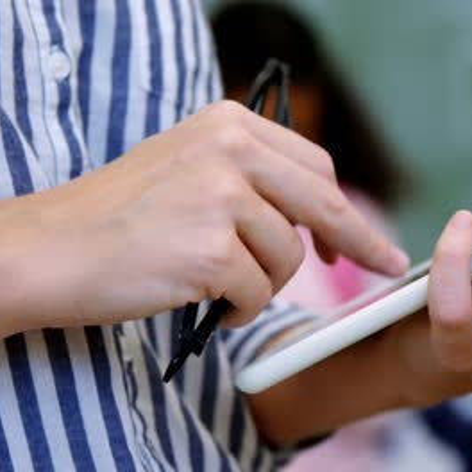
The distance between the lens and the white tablet at 415,279 is 96cm.
The distance between the lens and the eyeglasses at 222,306 is 90cm.
The distance between the lens and the surface at 322,340 is 94cm.
The distance between the lens and the surface at 240,354 is 107cm.
The distance between the lens and the surface at 177,249 is 85cm.
The distance between the lens and the surface at 342,390 is 106cm.
The straight-line distance between the white tablet at 415,279 and the eyeglasses at 222,306 is 10cm.
